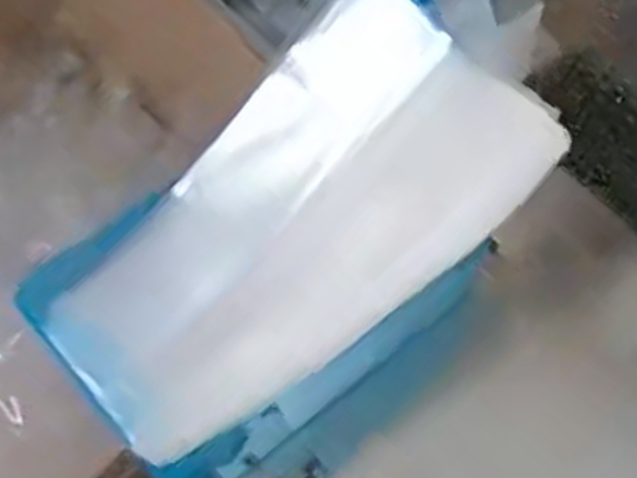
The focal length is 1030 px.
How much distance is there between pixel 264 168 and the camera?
479 mm

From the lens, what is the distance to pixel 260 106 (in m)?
0.48

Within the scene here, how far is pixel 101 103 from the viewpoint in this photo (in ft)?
2.93

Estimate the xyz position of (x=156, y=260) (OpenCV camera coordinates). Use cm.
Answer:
(-7.3, 1.0, 47.2)

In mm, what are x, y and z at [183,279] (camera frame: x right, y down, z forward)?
(-61, 18, 472)

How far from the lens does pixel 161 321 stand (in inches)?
18.50

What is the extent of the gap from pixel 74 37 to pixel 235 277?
0.51m

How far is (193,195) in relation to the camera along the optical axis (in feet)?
1.55

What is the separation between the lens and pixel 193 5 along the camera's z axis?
0.97 m

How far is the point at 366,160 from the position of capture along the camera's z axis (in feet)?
1.57

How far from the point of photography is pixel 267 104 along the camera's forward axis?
485 mm

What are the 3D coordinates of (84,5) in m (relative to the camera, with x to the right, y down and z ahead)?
(-0.201, -0.201, 0.911)

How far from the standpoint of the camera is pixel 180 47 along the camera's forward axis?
0.98m
